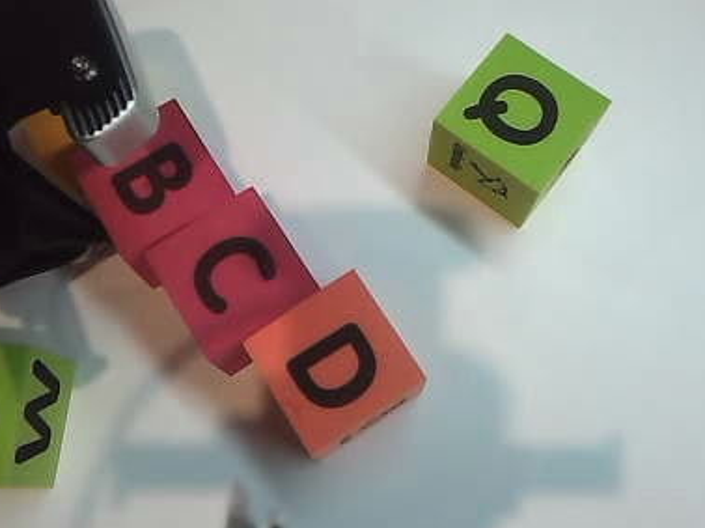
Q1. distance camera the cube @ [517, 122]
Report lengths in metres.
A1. Close to 0.34 metres.

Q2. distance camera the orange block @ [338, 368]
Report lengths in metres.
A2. Close to 0.31 metres.

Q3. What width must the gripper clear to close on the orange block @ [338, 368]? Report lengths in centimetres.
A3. Probably around 5 centimetres.

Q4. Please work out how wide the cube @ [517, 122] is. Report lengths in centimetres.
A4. 5 centimetres wide.

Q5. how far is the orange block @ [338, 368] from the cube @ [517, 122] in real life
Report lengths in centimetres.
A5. It comes to 12 centimetres.

